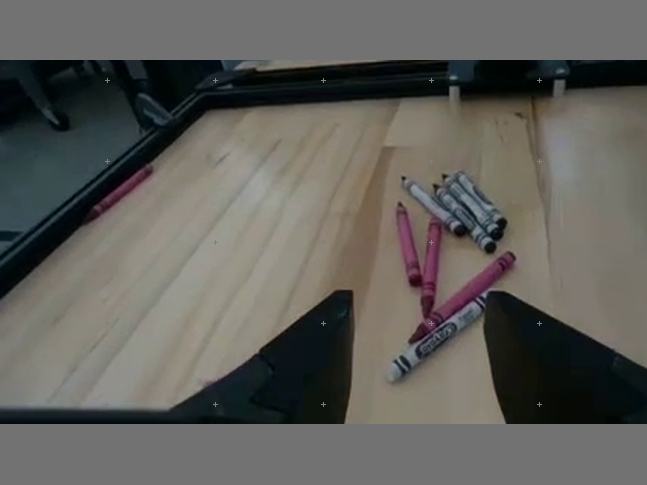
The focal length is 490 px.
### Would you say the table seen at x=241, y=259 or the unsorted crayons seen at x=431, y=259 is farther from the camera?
That's the table.

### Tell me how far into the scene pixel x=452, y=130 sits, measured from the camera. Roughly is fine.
Close to 465mm.

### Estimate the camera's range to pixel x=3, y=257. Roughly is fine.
The camera is 400mm from pixel x=3, y=257.

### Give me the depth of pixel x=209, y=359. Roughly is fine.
Looks like 295mm.

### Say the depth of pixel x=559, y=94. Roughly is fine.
Looks like 476mm.

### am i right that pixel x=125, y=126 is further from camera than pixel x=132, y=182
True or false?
true

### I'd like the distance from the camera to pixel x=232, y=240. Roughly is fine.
It's 391mm away.

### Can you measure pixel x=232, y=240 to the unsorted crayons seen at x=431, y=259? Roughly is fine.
Just about 159mm.

